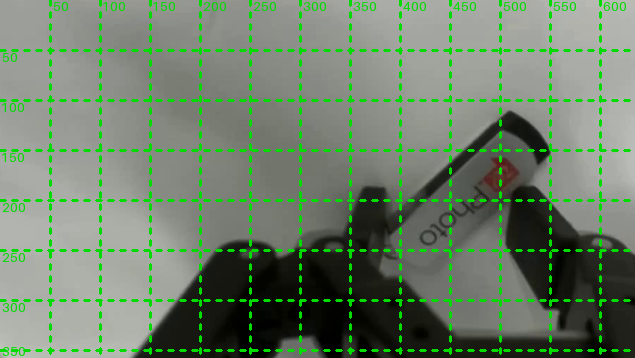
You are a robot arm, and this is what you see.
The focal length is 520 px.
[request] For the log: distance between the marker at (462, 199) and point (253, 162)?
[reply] 67 millimeters
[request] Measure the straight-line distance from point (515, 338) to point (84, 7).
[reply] 138 millimeters
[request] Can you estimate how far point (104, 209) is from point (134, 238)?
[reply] 13 millimeters
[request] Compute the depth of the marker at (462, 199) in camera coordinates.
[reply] 162 millimeters
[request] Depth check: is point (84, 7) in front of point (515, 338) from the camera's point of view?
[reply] nope
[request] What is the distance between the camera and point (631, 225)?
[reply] 173 millimeters
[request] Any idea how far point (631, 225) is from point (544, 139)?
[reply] 49 millimeters
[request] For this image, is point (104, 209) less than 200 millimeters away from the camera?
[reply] yep
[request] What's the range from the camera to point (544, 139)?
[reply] 159 millimeters
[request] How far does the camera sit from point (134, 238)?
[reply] 171 millimeters
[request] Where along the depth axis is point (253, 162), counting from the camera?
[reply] 164 millimeters
